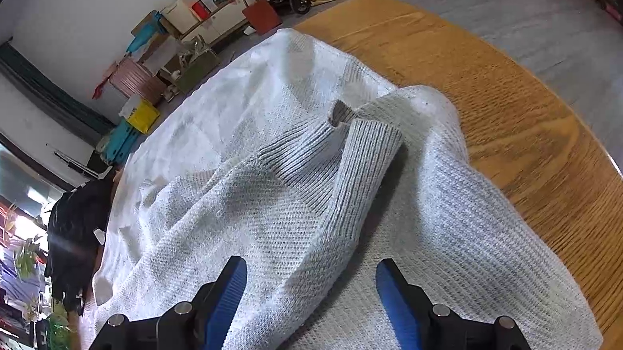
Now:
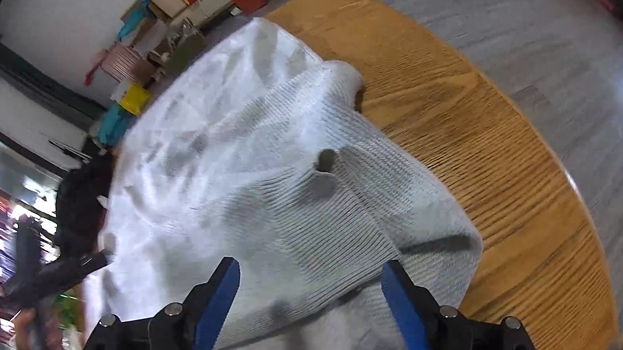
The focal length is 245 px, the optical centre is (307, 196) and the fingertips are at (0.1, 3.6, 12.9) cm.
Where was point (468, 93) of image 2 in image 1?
[575, 145]
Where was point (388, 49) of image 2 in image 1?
[473, 76]
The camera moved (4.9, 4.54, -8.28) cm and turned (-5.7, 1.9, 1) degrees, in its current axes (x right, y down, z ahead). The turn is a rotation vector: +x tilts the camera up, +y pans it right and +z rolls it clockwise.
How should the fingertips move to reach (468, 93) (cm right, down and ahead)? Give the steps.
In image 1: (575, 145)
Lens distortion: too large to triangulate
Depth by eye: about 18.1 cm
Right of the camera: about 15.2 cm
Down from the camera: about -9.8 cm
From the fingertips = (right, down, depth) - fingertips = (15.2, -9.8, 18.1) - (0.1, 3.6, 12.9) = (15.1, -13.4, 5.2) cm
Is that point where the fingertips would close? no
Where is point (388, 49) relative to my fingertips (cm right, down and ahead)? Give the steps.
In image 1: (473, 76)
Lens distortion: too large to triangulate
Depth by eye: about 24.4 cm
Right of the camera: about 9.6 cm
Down from the camera: about -17.6 cm
From the fingertips = (right, down, depth) - fingertips = (9.6, -17.6, 24.4) - (0.1, 3.6, 12.9) = (9.5, -21.2, 11.5) cm
Is that point where the fingertips would close? no
